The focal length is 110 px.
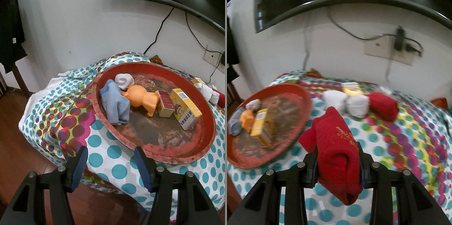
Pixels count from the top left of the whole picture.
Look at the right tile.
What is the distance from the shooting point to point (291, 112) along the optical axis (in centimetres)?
29.4

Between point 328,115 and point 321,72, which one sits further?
point 321,72

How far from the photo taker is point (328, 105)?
266mm

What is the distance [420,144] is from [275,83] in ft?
1.95

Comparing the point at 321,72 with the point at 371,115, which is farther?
the point at 321,72

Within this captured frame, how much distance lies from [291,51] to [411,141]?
0.62m

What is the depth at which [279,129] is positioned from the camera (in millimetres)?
247

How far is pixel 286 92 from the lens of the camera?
0.38 metres

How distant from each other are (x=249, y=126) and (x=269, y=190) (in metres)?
0.30

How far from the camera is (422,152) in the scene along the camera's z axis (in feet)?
0.58

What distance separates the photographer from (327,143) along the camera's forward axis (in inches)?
3.37

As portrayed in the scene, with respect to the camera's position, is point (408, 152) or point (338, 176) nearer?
point (338, 176)

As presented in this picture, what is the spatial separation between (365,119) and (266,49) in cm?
74.1

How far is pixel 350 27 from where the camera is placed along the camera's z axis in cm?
28.3

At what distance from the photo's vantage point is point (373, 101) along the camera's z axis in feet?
0.86

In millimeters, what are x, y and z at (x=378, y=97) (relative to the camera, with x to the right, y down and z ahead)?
(101, -38, 258)

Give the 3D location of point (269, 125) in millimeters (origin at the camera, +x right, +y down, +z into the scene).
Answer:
(-178, 30, 225)

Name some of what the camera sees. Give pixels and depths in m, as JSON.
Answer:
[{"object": "folded red sock", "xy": [336, 147], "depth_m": 0.081}, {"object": "rolled red sock", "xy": [383, 105], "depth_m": 0.234}, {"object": "small yellow box", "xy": [351, 88], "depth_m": 0.318}, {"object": "white sock", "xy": [347, 102], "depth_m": 0.248}, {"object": "plug", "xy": [399, 41], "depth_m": 0.217}, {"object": "red round tray", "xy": [297, 133], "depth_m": 0.197}]
